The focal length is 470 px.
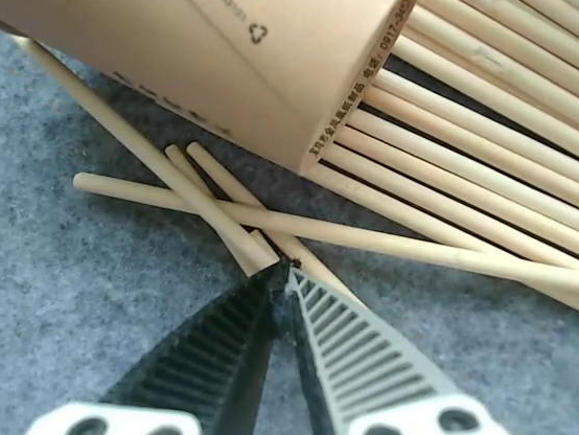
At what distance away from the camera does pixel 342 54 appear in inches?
3.31

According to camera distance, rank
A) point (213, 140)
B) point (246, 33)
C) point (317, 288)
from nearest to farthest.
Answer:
point (246, 33), point (317, 288), point (213, 140)

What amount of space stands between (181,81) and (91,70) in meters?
0.071

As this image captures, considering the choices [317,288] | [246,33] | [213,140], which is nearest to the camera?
[246,33]

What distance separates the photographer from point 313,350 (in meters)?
0.094

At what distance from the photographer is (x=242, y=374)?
94 millimetres

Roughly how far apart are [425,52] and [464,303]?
0.236 feet

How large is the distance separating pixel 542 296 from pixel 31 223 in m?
0.153

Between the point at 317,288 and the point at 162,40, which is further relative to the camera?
the point at 317,288

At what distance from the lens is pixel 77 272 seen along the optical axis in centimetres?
14.6

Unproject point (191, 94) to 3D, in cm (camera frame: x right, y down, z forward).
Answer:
(-2.0, -2.6, 9.9)

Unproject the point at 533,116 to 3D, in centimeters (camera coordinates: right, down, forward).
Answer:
(6.7, -2.8, 12.9)

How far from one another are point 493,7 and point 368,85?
0.041 metres

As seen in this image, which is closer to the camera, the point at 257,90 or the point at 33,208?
the point at 257,90

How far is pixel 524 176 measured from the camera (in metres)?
0.130

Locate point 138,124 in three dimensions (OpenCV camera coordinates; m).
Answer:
(-0.047, -0.029, 0.148)

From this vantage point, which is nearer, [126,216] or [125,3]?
[125,3]

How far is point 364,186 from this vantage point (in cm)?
13.4

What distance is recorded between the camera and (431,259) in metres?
0.126

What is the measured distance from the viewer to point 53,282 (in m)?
0.147

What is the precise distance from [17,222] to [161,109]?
0.187 ft

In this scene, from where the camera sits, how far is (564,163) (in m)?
0.128

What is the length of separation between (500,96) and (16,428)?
17.1 centimetres
